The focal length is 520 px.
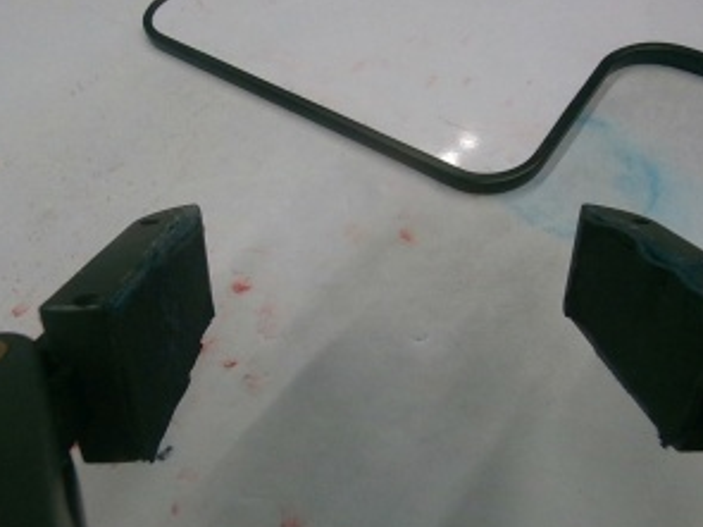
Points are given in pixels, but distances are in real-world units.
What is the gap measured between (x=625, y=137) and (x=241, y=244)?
116 mm

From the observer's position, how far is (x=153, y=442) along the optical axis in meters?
0.08

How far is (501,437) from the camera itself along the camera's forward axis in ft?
0.36

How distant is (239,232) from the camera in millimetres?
145

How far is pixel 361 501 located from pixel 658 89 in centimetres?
15.0

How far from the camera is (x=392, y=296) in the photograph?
130 millimetres

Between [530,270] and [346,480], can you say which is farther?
[530,270]

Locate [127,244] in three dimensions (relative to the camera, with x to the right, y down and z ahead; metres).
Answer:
(-0.038, -0.003, 0.089)

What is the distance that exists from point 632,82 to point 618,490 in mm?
125

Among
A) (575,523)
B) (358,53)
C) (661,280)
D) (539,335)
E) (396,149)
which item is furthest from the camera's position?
(358,53)

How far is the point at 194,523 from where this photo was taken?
0.11 meters

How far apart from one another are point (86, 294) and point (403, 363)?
0.07 m

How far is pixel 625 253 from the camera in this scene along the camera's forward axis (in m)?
0.08

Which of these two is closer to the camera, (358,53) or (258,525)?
(258,525)

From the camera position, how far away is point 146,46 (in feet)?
0.64

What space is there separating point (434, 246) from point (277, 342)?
0.05 m

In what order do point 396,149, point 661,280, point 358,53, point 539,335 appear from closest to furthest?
point 661,280 → point 539,335 → point 396,149 → point 358,53

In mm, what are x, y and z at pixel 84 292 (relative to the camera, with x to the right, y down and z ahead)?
(-38, 4, 74)

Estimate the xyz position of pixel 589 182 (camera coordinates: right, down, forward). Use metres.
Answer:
(0.067, -0.023, 0.143)

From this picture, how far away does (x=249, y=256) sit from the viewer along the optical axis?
14.0 centimetres

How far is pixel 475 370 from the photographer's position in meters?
0.12

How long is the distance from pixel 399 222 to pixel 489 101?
52mm

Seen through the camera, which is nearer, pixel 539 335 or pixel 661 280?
pixel 661 280
